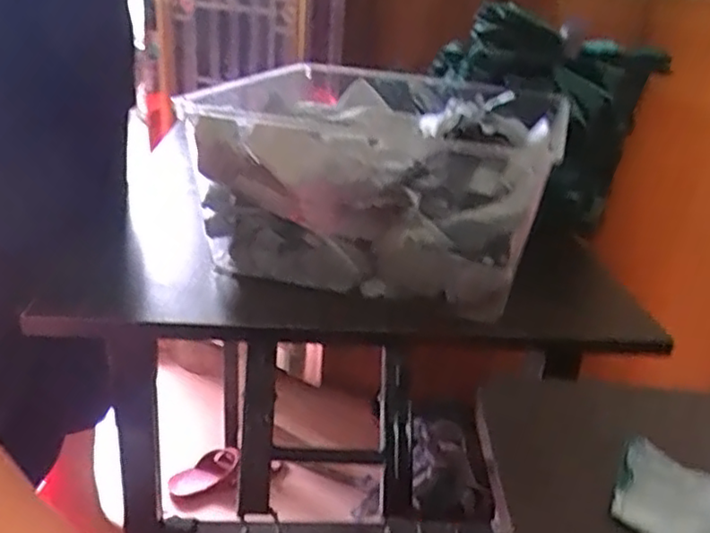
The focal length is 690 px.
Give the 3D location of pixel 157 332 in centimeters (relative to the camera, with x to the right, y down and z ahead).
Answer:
(-14.6, 4.9, 50.7)

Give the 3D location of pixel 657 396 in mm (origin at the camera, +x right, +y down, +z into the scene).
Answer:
(207, 88, 468)

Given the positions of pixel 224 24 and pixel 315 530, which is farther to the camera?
pixel 224 24

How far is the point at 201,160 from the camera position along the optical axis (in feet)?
1.82

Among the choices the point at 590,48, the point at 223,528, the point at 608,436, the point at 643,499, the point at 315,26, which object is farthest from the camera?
the point at 315,26

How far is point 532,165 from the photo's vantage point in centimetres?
56.7

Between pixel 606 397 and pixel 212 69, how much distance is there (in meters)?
1.18

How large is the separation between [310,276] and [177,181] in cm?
132.2

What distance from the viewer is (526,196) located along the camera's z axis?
59.3cm

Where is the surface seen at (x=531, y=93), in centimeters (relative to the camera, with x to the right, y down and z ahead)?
(18.2, -17.8, 70.8)

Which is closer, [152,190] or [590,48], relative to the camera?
[590,48]

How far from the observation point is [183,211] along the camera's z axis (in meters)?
1.82

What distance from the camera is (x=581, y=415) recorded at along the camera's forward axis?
50.4cm

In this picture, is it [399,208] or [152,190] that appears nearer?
[399,208]

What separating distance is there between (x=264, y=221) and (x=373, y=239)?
0.298ft

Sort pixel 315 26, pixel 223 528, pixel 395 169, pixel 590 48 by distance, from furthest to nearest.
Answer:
pixel 315 26, pixel 590 48, pixel 223 528, pixel 395 169

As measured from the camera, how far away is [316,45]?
1.32 m

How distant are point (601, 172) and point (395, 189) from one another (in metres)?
0.29

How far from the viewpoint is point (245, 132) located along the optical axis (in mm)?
528

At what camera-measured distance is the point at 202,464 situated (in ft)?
4.77

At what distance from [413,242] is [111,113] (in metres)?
0.41

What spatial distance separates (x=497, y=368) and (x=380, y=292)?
0.11 m

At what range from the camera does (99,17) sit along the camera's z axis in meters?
0.75
